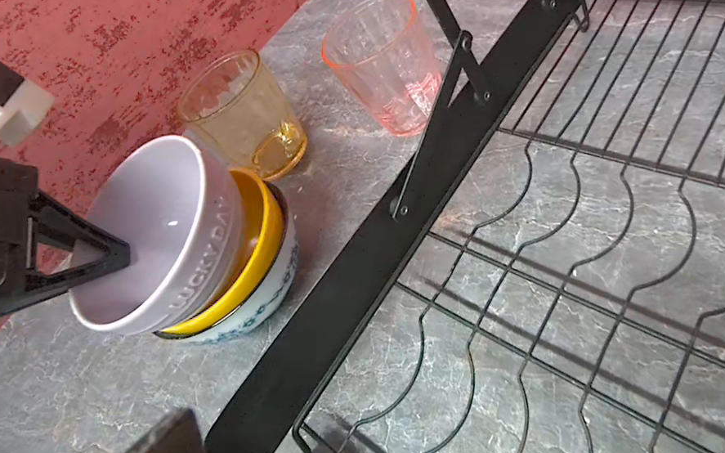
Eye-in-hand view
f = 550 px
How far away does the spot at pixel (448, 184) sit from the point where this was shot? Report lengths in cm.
35.9
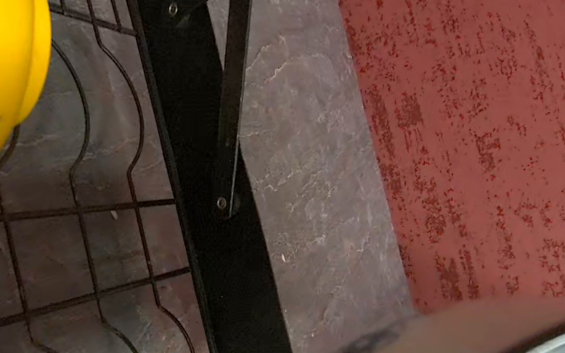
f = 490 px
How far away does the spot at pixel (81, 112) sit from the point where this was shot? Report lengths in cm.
25.4
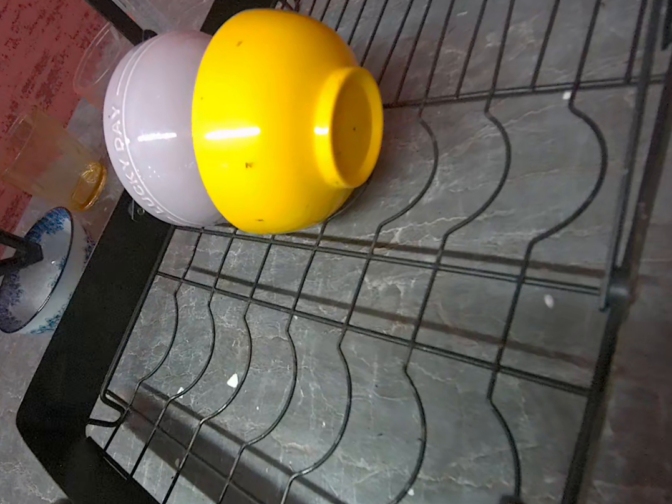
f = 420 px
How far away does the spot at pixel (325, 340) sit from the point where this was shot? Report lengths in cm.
23.8
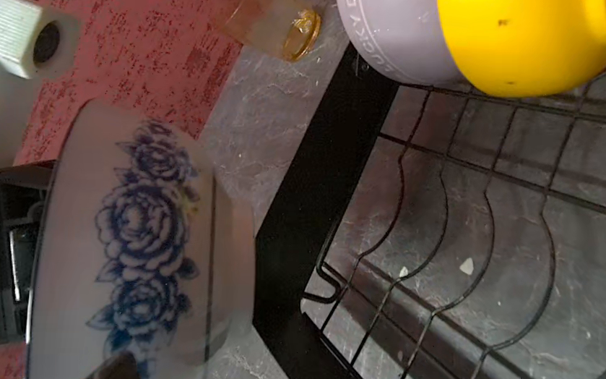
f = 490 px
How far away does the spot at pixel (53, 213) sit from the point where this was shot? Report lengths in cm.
13.7
